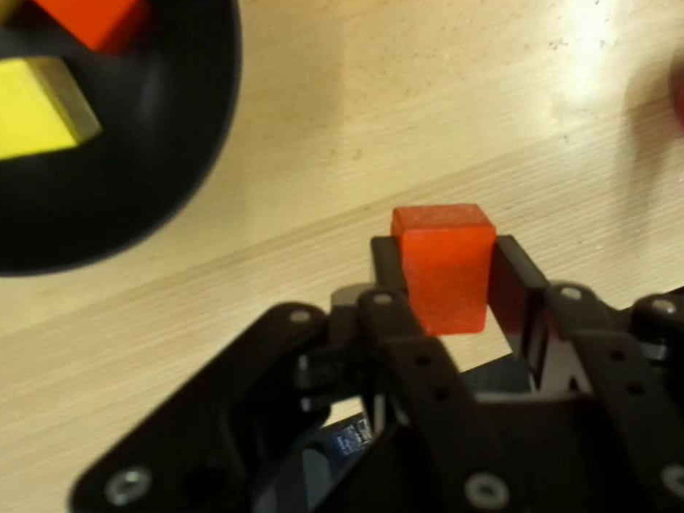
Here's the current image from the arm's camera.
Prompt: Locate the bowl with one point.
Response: (155, 177)

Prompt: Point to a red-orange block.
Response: (448, 286)

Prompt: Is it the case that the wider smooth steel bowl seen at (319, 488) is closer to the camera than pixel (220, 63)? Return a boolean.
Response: not in view

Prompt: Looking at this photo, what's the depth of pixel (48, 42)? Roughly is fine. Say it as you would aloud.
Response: ten inches

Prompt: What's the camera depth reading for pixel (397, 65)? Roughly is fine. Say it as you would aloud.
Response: eleven inches

